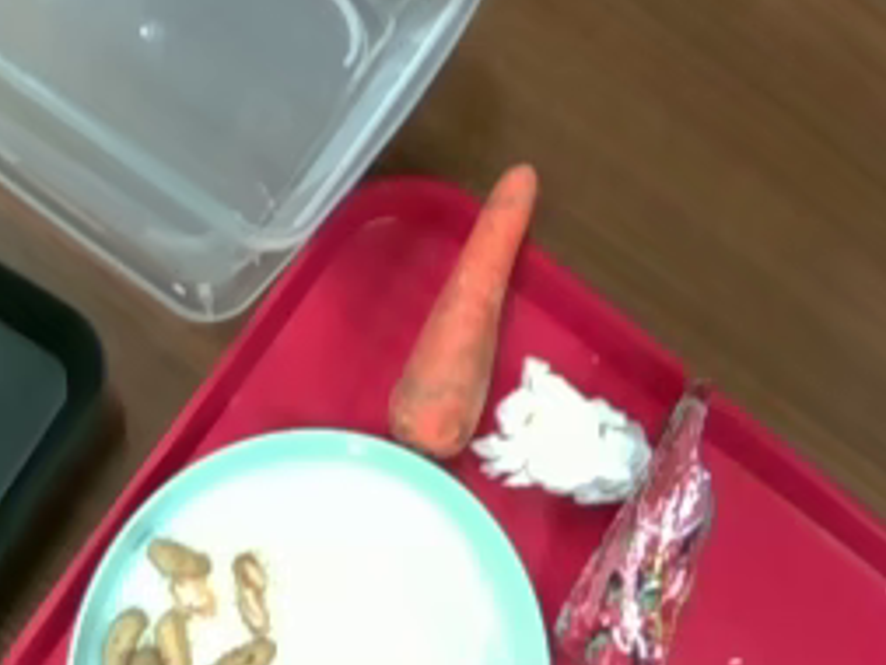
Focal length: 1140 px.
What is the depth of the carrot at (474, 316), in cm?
49.0
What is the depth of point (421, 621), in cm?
44.9
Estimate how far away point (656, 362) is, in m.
0.51
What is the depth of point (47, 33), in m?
0.47
